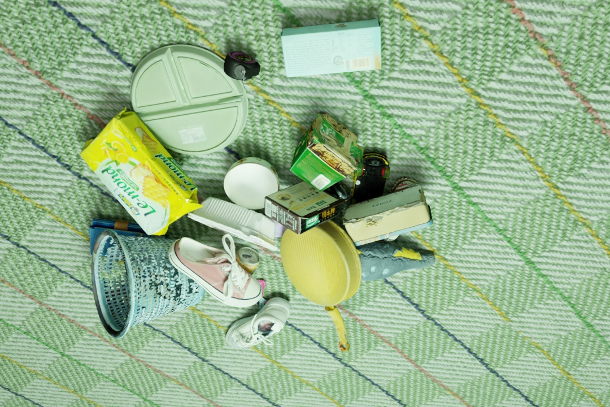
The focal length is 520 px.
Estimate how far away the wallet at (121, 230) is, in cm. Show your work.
Opposite edges: (90, 253), (146, 234)
Physical span across the line of sight ≈ 13.6 cm
Apparent span = √((146 - 90)² + (253 - 234)²) = 59 px
Distance = focal length × physical span / apparent span = 520 × 13.6 / 59 = 119.9 cm
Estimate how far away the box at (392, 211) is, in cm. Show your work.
Opposite edges: (344, 228), (427, 204)
Physical span across the line of sight ≈ 17.3 cm
Apparent span = √((427 - 344)² + (228 - 204)²) = 86 px
Distance = focal length × physical span / apparent span = 520 × 17.3 / 86 = 104.6 cm
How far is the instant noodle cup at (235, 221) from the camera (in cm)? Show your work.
Opposite edges: (187, 214), (279, 249)
Physical span across the line of sight ≈ 20.6 cm
Apparent span = √((279 - 187)² + (249 - 214)²) = 98 px
Distance = focal length × physical span / apparent span = 520 × 20.6 / 98 = 109.3 cm
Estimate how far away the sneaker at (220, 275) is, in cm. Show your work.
Opposite edges: (178, 239), (259, 300)
Physical span across the line of sight ≈ 21.6 cm
Apparent span = √((259 - 178)² + (300 - 239)²) = 101 px
Distance = focal length × physical span / apparent span = 520 × 21.6 / 101 = 111.2 cm
